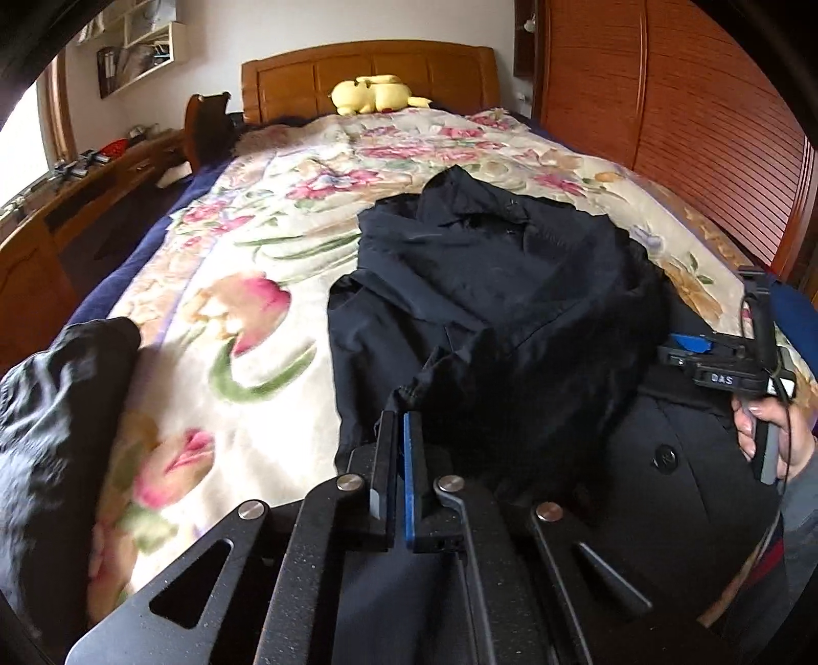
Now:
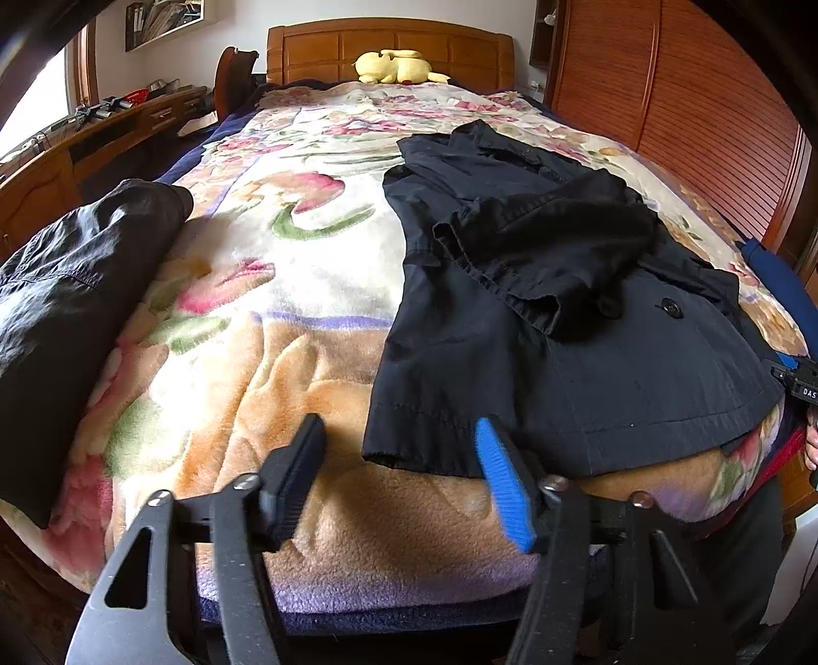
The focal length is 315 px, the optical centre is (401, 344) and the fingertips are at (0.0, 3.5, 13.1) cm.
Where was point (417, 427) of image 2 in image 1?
out of view
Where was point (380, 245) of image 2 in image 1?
[315, 423]
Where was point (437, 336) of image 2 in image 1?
[355, 585]
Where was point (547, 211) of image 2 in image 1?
[520, 359]
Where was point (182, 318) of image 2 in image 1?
[141, 510]
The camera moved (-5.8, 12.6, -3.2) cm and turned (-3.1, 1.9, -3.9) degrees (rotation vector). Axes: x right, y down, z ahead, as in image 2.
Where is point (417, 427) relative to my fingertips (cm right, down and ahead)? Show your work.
In image 1: out of view, so can't triangulate
Depth ≈ 12.1 cm
Right of the camera = (x - centre x) × depth / focal length = (417 - 401) × 12.1 / 315 = 0.6 cm
Down from the camera = (y - centre y) × depth / focal length = (427 - 344) × 12.1 / 315 = 3.2 cm
From the fingertips = (right, down, depth) - fingertips = (0.6, 3.2, 12.1) - (0.0, 3.5, 13.1) = (0.6, -0.3, -1.0) cm
If I closed now, would that point be between the fingertips? yes
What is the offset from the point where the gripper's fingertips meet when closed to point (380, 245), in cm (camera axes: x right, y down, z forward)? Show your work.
In image 1: (315, 423)
Lens distortion: small
Without the rotation = (315, 423) rotated by (3.1, -1.9, 3.9) degrees = (300, 399)
Parallax in y = 399 - 245 = 154 px
Pixels from centre = 399 - 344 = 55 px
Depth = (focal length × move down - pixels from centre × move ahead) / parallax = (315 × 12.6 - 55 × (-3.2)) / 154 = (3969 - (-176)) / 154 = 4145 / 154 = 26.9 cm
Right of the camera ≈ -1.9 cm
Down from the camera ≈ -8.7 cm
From the fingertips = (right, down, depth) - fingertips = (-1.9, -8.7, 26.9) - (0.0, 3.5, 13.1) = (-1.9, -12.2, 13.8) cm
If I closed now, would that point be between the fingertips? no
